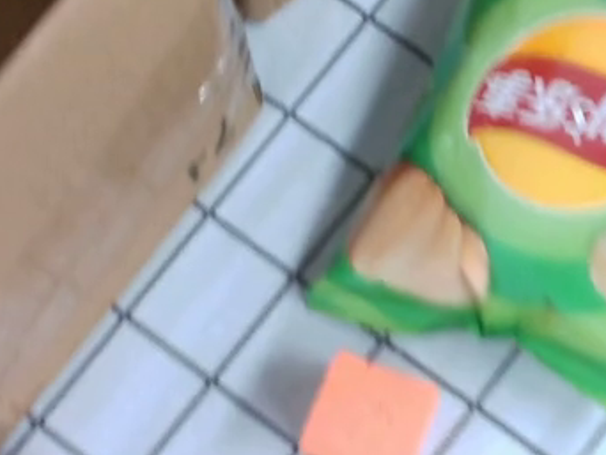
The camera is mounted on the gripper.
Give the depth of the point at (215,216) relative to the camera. 16.0 in
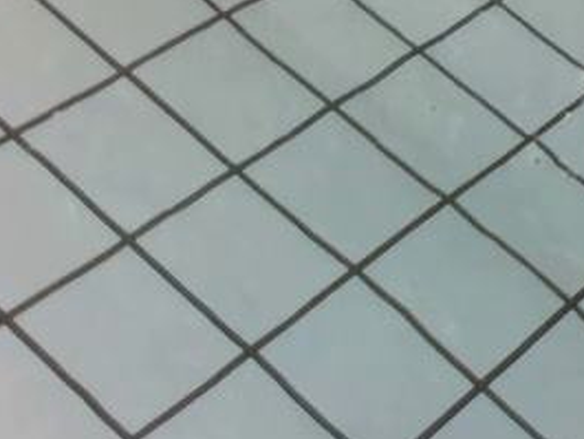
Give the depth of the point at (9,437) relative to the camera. 12.8 in
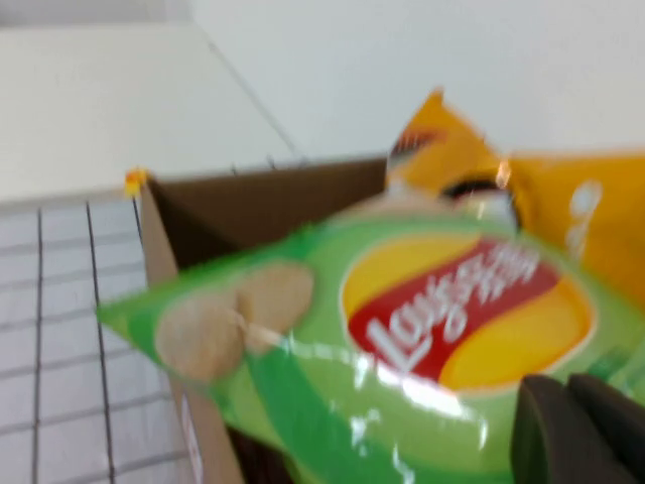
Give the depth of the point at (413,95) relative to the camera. 17.3 in
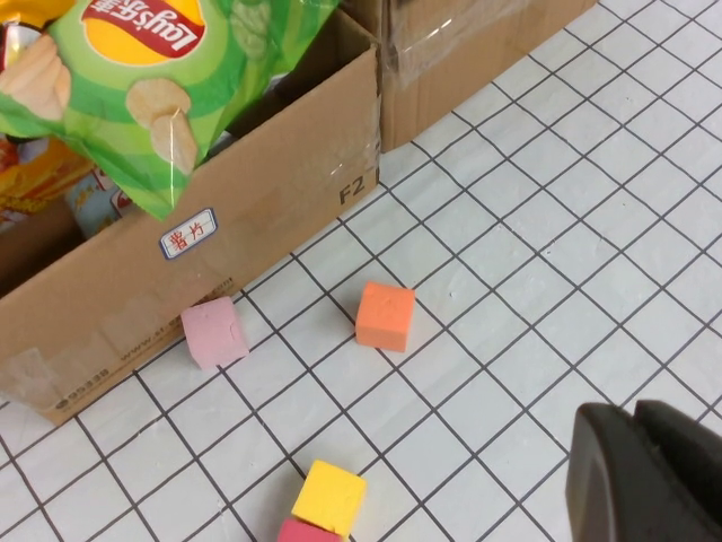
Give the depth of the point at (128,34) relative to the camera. 14.5 in
